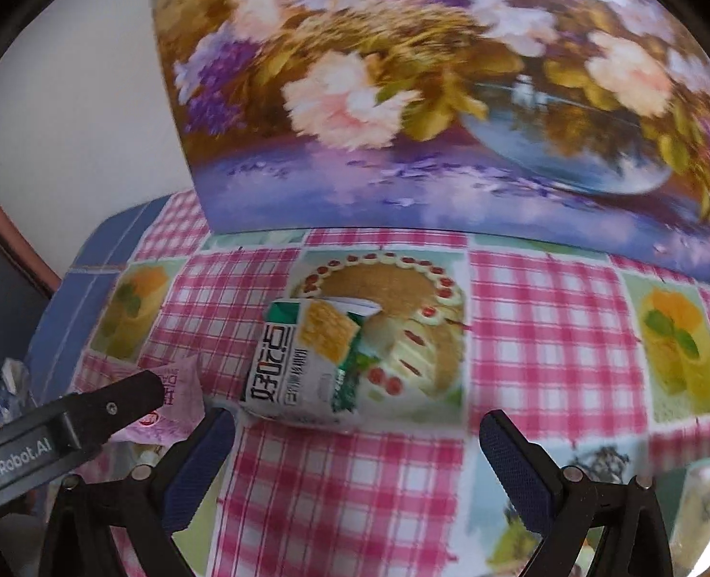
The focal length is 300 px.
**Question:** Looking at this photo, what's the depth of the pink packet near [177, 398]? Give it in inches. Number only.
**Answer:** 5.4

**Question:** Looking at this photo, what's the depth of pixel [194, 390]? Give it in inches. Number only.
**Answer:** 5.8

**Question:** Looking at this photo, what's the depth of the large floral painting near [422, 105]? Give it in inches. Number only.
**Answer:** 6.2

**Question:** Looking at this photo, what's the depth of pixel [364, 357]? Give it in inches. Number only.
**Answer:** 6.5

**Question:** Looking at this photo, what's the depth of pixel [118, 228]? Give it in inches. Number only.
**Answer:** 15.3

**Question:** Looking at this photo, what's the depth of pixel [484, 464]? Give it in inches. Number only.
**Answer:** 4.6

